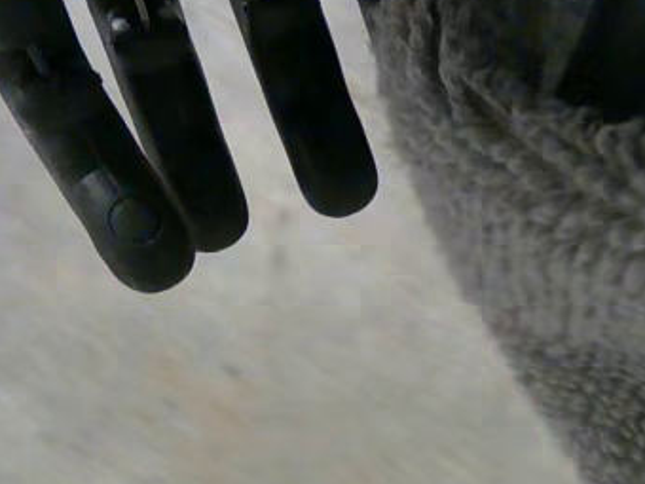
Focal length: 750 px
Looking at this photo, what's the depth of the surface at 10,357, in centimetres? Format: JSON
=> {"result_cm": 73.7}
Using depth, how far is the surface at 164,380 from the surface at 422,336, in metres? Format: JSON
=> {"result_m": 0.240}
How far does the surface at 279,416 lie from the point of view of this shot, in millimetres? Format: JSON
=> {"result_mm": 617}
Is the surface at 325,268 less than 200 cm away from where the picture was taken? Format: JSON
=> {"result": true}
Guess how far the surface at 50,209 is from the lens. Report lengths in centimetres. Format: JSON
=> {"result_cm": 78.0}
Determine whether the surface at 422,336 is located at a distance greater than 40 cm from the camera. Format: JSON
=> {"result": true}
